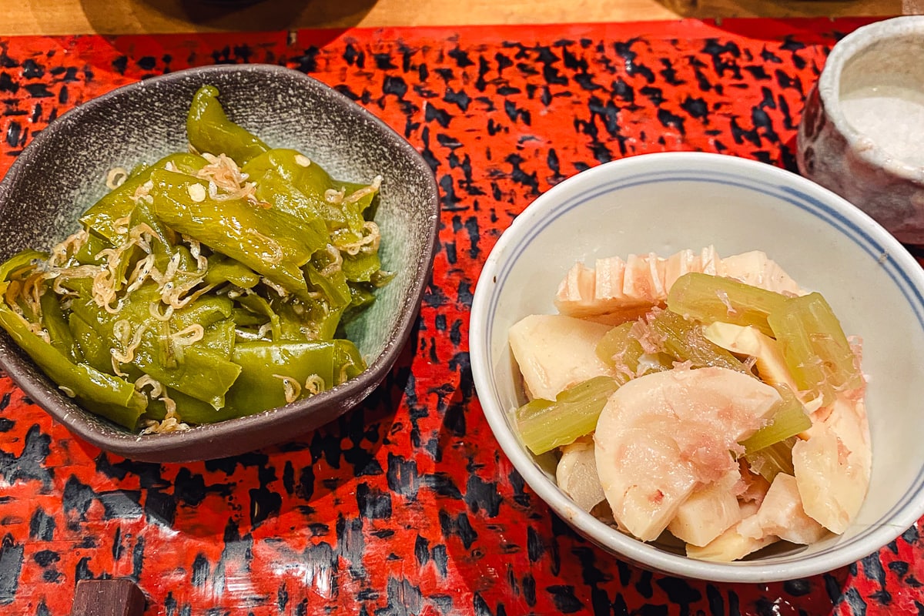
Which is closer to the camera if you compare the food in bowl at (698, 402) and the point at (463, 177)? food in bowl at (698, 402)
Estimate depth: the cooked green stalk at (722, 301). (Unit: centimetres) 22.9
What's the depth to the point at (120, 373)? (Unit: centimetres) 25.1
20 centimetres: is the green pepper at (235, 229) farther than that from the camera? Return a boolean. true
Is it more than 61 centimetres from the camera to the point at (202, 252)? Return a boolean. false
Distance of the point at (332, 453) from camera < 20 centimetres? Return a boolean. false
